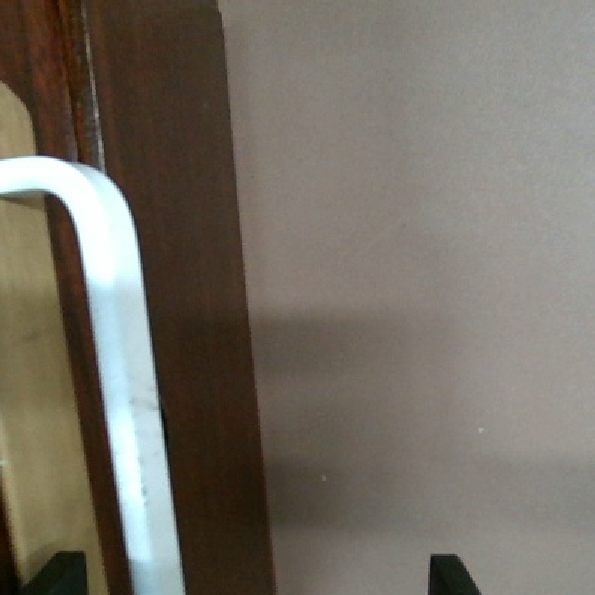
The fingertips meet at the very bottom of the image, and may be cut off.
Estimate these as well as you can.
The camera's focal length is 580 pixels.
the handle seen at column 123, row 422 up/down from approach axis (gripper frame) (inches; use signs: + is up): 2.1
